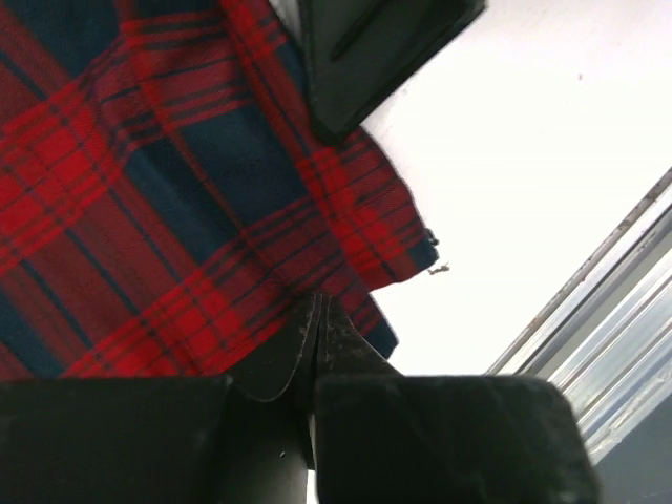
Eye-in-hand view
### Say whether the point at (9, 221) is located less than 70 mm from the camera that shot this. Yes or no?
no

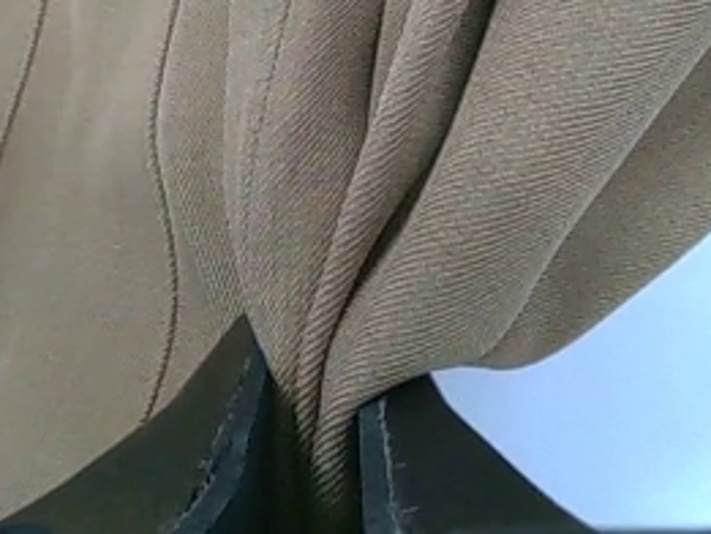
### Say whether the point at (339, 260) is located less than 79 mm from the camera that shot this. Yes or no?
no

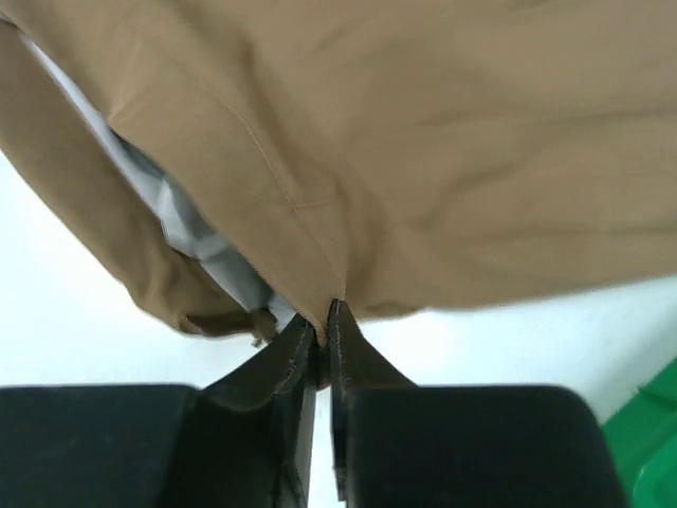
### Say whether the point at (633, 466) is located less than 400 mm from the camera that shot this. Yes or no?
yes

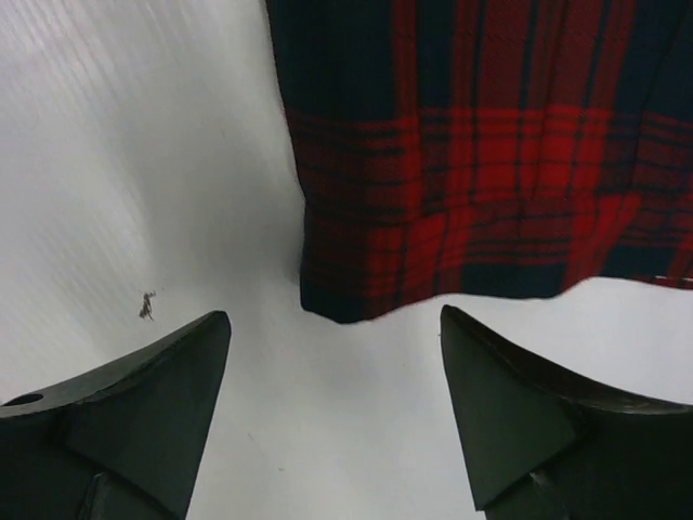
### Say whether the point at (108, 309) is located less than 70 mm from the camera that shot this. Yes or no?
no

